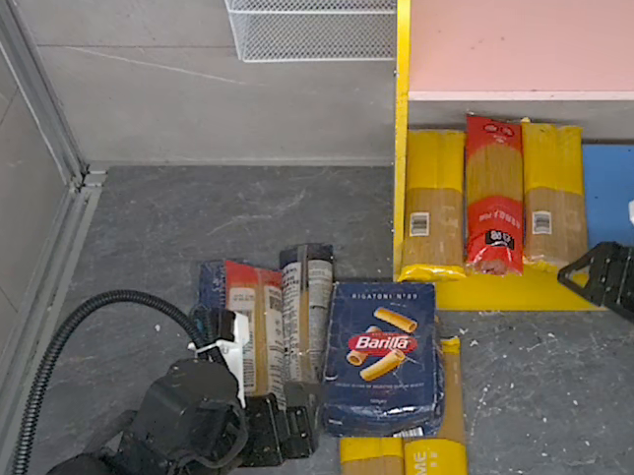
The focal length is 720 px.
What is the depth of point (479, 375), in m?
0.979
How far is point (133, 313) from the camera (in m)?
1.050
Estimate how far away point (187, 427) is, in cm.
52.8
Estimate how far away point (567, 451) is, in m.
0.912
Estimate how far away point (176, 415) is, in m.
0.511
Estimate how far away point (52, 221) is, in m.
1.224
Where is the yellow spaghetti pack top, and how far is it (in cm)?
(434, 162), 100.0 cm
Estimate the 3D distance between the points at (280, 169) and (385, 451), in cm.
53.9
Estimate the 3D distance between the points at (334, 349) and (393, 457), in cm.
15.1
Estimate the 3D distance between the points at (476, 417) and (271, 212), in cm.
46.7
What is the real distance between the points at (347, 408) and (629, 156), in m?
0.552
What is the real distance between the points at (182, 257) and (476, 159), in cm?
47.6
